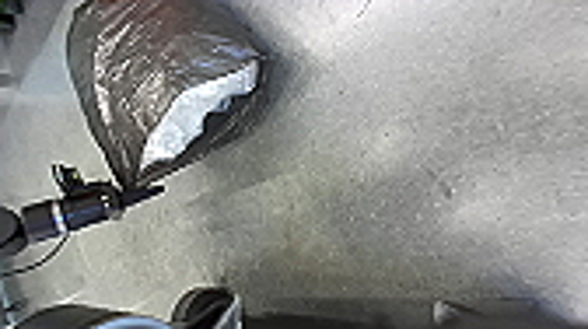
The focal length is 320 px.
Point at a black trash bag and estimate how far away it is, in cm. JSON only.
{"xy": [166, 61], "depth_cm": 43.0}
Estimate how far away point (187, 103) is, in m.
0.43
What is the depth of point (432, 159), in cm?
41.4
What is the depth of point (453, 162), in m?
0.40
